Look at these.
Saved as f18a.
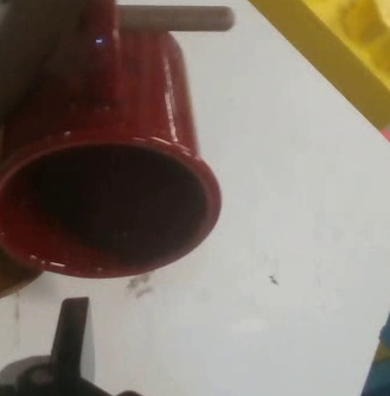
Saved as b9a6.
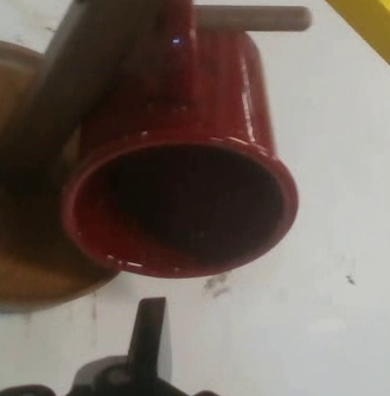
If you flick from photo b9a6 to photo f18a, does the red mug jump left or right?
left
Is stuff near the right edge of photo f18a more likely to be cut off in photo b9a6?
yes
